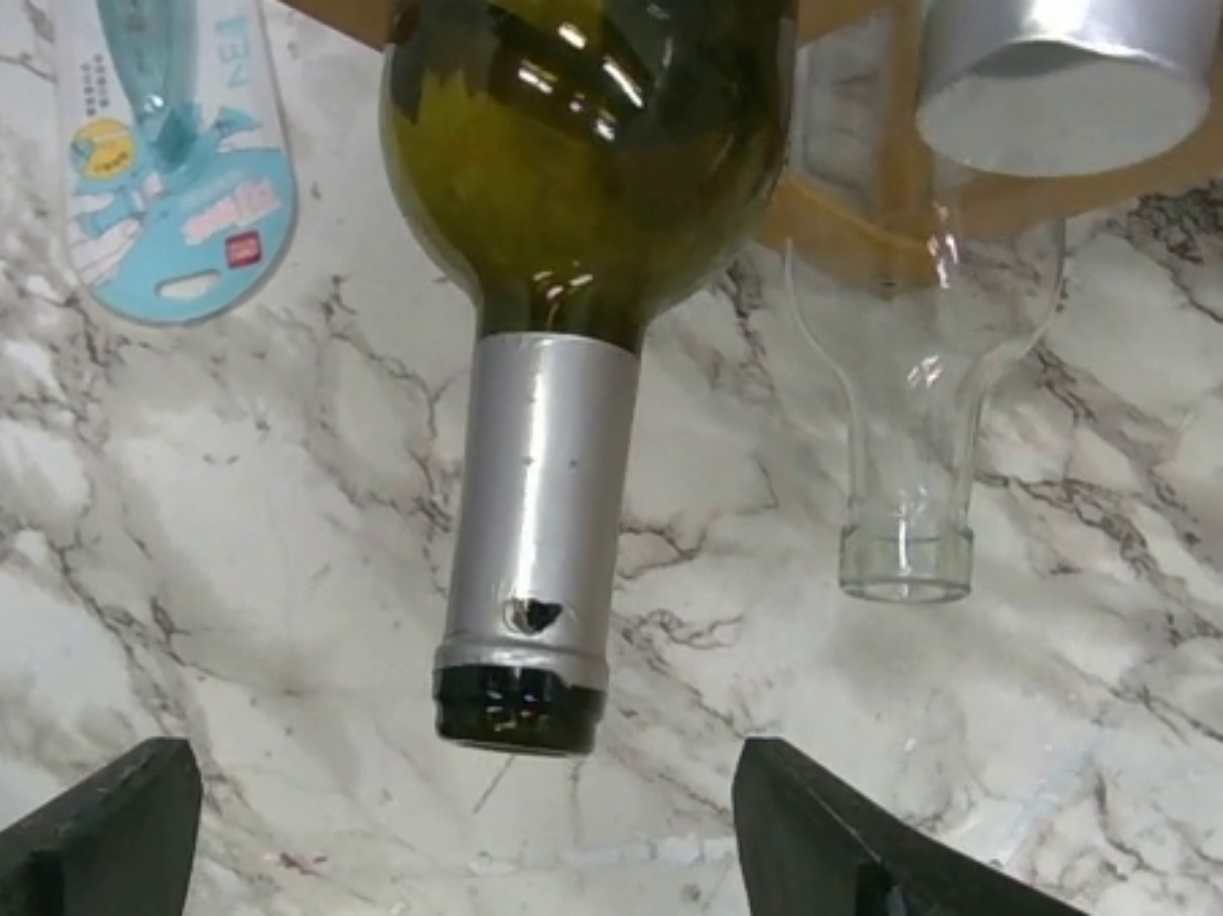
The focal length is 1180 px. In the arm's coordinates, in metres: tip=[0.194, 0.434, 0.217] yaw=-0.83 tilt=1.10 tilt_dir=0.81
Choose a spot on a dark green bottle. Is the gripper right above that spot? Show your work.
Dark green bottle: at (588, 72)
Going straight down, the gripper lands at: (597, 829)
Offset right in the picture: about 0.015 m
Offset up in the picture: about 0.115 m
Picture right, in the arm's axes = (cos(yaw), sin(yaw)) = (cos(-0.83), sin(-0.83)) = (0.675, -0.738)
Picture up, in the arm's axes = (-sin(yaw), cos(yaw)) = (0.738, 0.675)
Move = offset right * picture right + offset up * picture up = 0.015 * (0.675, -0.738) + 0.115 * (0.738, 0.675) = (0.095, 0.067) m
Goal = tip + move = (0.194, 0.434) + (0.095, 0.067) = (0.289, 0.501) m
Distance to move = sqrt(0.095^2 + 0.067^2) = 0.116 m
Lined up (within 0.02 m)? 0.116 >= 0.02, so no
